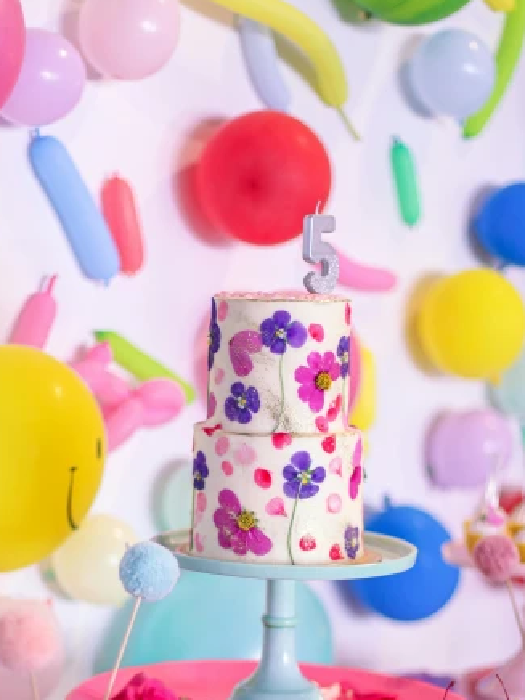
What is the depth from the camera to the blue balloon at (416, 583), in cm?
292.4
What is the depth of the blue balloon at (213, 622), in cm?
255.5
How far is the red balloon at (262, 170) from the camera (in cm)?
250.0
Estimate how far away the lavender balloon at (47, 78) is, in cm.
229.9
